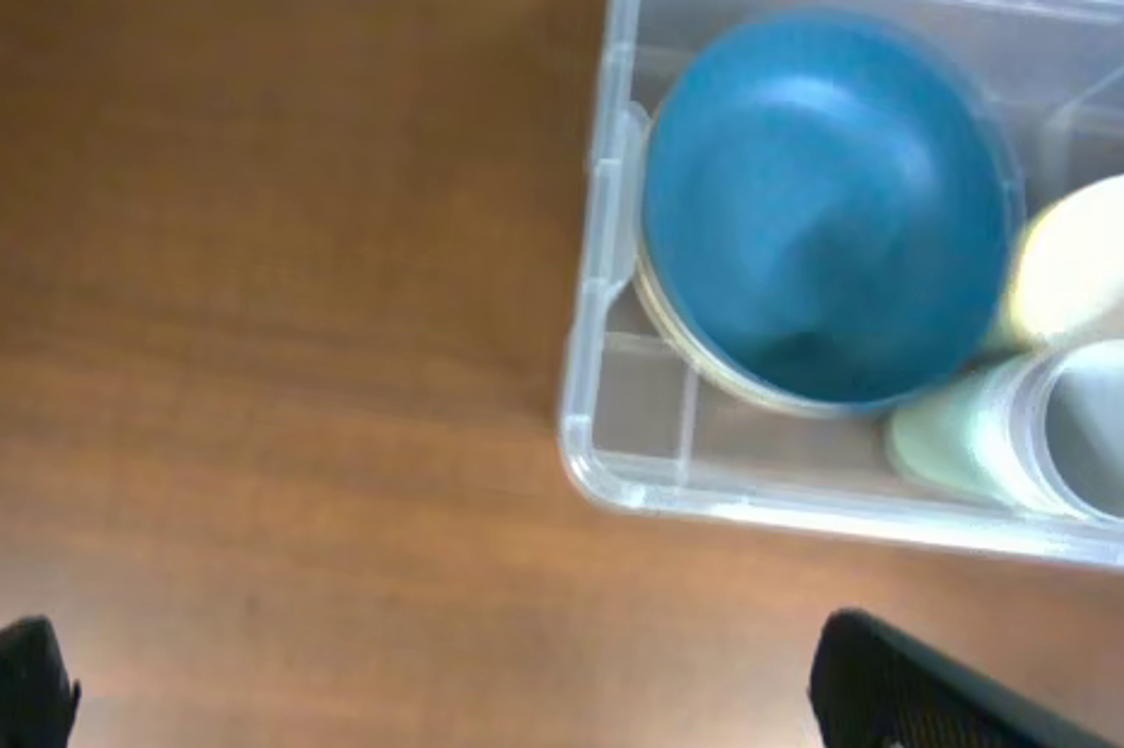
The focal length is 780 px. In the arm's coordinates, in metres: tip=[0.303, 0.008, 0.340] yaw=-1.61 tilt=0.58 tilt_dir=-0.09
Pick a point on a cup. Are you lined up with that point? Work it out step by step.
Cup: at (1069, 431)
Spot straight below the gripper: (426, 514)
Gap right in the picture: about 0.289 m
Gap up in the picture: about 0.044 m
Picture right, in the arm's axes = (cos(yaw), sin(yaw)) = (cos(-1.61), sin(-1.61)) = (-0.039, -0.999)
Picture up, in the arm's axes = (-sin(yaw), cos(yaw)) = (0.999, -0.039)
Move = gap right * picture right + gap up * picture up = 0.289 * (-0.039, -0.999) + 0.044 * (0.999, -0.039) = (0.033, -0.290) m
New position = tip + move = (0.303, 0.008) + (0.033, -0.290) = (0.336, -0.282) m
Length of the move = sqrt(0.033^2 + (-0.290)^2) = 0.292 m
Lined up (within 0.02 m)? 0.292 >= 0.02, so no
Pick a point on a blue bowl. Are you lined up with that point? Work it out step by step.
Blue bowl: at (829, 208)
Spot straight below the gripper: (426, 514)
Gap right in the picture: about 0.224 m
Gap up in the picture: about 0.174 m
Picture right, in the arm's axes = (cos(yaw), sin(yaw)) = (cos(-1.61), sin(-1.61)) = (-0.039, -0.999)
Picture up, in the arm's axes = (-sin(yaw), cos(yaw)) = (0.999, -0.039)
Move = gap right * picture right + gap up * picture up = 0.224 * (-0.039, -0.999) + 0.174 * (0.999, -0.039) = (0.165, -0.231) m
New position = tip + move = (0.303, 0.008) + (0.165, -0.231) = (0.468, -0.223) m
Length of the move = sqrt(0.165^2 + (-0.231)^2) = 0.284 m
Lined up (within 0.02 m)? 0.284 >= 0.02, so no
